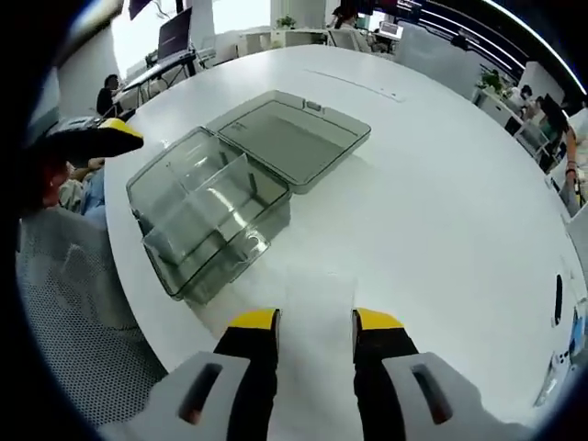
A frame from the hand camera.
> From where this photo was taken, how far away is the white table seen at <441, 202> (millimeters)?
197 mm
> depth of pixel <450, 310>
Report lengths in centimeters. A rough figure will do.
13 cm
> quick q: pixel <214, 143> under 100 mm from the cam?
no
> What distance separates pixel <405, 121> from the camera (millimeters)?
290 mm
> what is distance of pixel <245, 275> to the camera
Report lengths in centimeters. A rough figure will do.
15 cm
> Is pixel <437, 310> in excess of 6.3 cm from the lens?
yes
